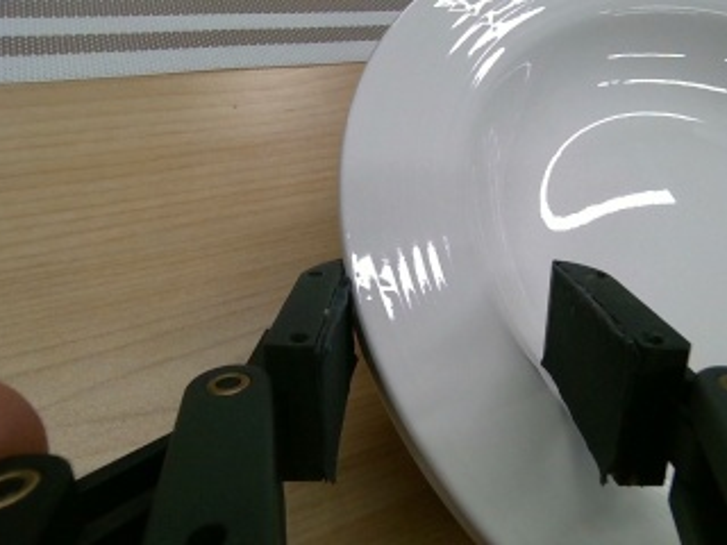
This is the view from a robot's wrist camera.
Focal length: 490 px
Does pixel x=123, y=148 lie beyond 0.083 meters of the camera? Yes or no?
Yes
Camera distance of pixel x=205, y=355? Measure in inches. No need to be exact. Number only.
5
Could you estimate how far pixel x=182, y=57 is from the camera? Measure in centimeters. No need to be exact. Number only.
20
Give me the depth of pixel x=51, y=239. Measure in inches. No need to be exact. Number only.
6
